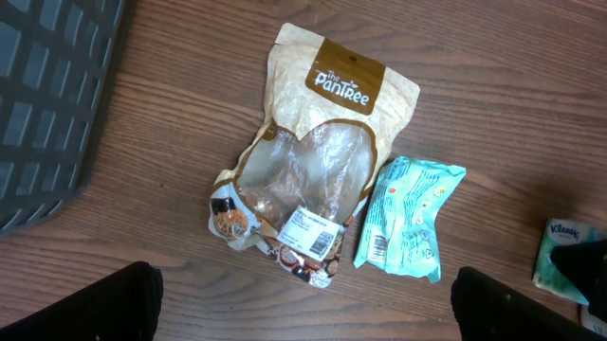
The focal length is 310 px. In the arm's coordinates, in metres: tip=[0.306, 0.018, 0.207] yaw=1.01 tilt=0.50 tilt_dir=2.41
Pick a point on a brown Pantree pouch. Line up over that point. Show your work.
Brown Pantree pouch: pixel (287, 199)
Where the gripper would land: (283, 216)
Offset right in the image ≈ 0.003 m
Offset up in the image ≈ 0.015 m
Image right, in the arm's axes = (cos(yaw), sin(yaw)) = (cos(1.01), sin(1.01)) = (0.532, 0.847)
Image up, in the arm's axes = (-sin(yaw), cos(yaw)) = (-0.847, 0.532)
Move = offset right · image right + offset up · image up = 0.003 · (0.532, 0.847) + 0.015 · (-0.847, 0.532) = (-0.011, 0.011) m
Target = tip + move = (0.306, 0.018) + (-0.011, 0.011) = (0.295, 0.029) m
Length of the move = √((-0.011)² + 0.011²) = 0.016 m
Lined up already (within 0.02 m)? 0.016 < 0.02, so yes
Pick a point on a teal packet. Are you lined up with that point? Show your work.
Teal packet: pixel (415, 185)
Where the gripper would land: (283, 216)
Offset right in the image ≈ 0.122 m
Offset up in the image ≈ 0.029 m
Image right, in the arm's axes = (cos(yaw), sin(yaw)) = (cos(1.01), sin(1.01)) = (0.532, 0.847)
Image up, in the arm's axes = (-sin(yaw), cos(yaw)) = (-0.847, 0.532)
Move = offset right · image right + offset up · image up = 0.122 · (0.532, 0.847) + 0.029 · (-0.847, 0.532) = (0.040, 0.119) m
Target = tip + move = (0.306, 0.018) + (0.040, 0.119) = (0.346, 0.137) m
Length of the move = √(0.040² + 0.119²) = 0.126 m
Lined up (within 0.02 m)? 0.126 ≥ 0.02, so no
